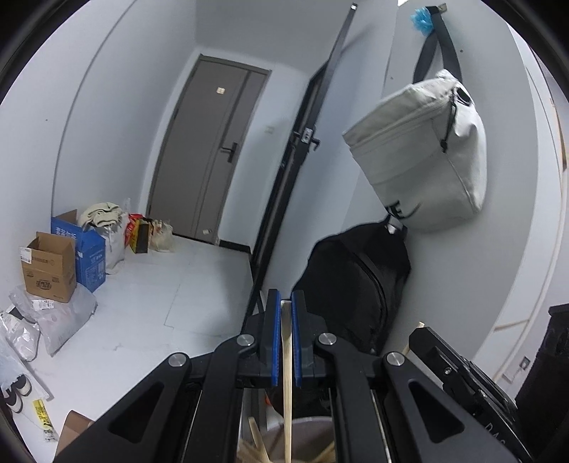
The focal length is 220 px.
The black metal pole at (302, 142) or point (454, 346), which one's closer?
point (454, 346)

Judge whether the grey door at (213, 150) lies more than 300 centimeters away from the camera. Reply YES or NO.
NO

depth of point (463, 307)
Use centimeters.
24.4 centimeters

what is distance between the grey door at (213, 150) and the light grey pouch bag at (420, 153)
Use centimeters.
219.3 centimeters

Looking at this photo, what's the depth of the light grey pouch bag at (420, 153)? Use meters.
0.225 meters

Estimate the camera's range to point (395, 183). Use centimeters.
26.9 centimeters

